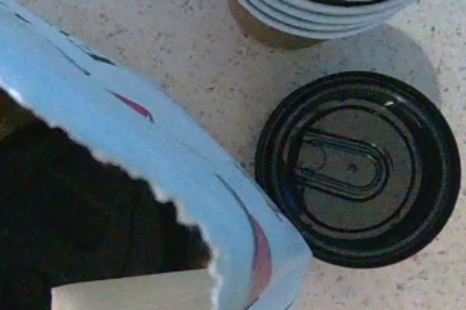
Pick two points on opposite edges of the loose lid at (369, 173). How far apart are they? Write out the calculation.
Physical span ≈ 9.0 cm
Opposite edges: (301, 86), (425, 245)
Span in pixels = √((425 - 301)² + (245 - 86)²) = 202 px
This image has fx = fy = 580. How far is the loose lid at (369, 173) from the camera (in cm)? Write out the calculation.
Depth = focal length · physical span / span in pixels = 580 · 9.0 / 202 = 25.8 cm
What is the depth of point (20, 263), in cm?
19.8
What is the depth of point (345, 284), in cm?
30.1
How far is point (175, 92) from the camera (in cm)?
31.3
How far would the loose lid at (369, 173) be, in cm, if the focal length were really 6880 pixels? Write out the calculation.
Depth = focal length · physical span / span in pixels = 6880 · 9.0 / 202 = 306.5 cm
